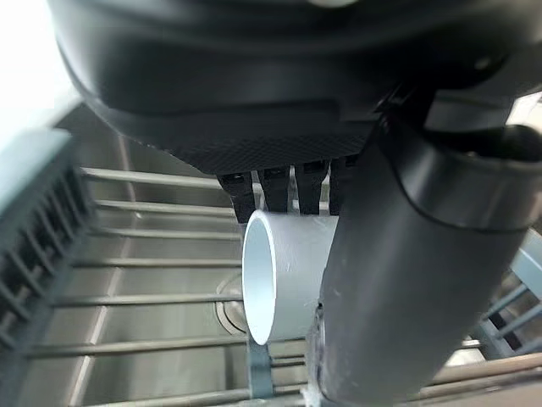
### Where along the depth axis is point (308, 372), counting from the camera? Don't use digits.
One hundred one millimetres.

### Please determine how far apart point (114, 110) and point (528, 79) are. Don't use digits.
Seventy-nine millimetres.

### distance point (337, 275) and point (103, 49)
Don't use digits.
Sixty-nine millimetres.

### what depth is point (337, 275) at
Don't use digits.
Seventy-one millimetres.

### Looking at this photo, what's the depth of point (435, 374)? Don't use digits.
Seventy-one millimetres.

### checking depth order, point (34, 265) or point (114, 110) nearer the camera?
Point (114, 110).

